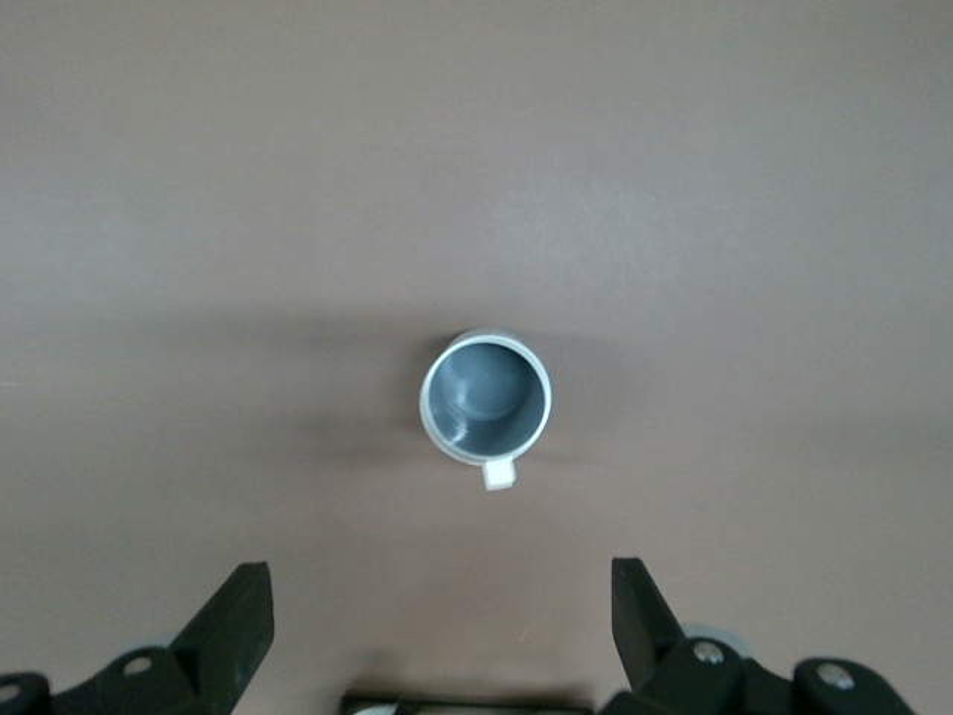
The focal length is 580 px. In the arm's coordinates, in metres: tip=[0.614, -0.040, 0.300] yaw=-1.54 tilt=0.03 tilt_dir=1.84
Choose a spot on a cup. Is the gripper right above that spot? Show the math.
Cup: pixel (487, 391)
Going straight down, the gripper lands at: (474, 389)
Error right in the image ≈ 0.010 m
Error up in the image ≈ 0.000 m
Image right, in the arm's axes = (cos(yaw), sin(yaw)) = (cos(-1.54), sin(-1.54)) = (0.031, -1.000)
Image up, in the arm's axes = (-sin(yaw), cos(yaw)) = (1.000, 0.031)
Move = error right × image right + error up × image up = 0.010 × (0.031, -1.000) + 0.000 × (1.000, 0.031) = (0.000, -0.010) m
New position = tip + move = (0.614, -0.040) + (0.000, -0.010) = (0.614, -0.050) m
Length of the move = √(0.000² + (-0.010)²) = 0.010 m
Lined up (within 0.02 m)? 0.010 < 0.02, so yes
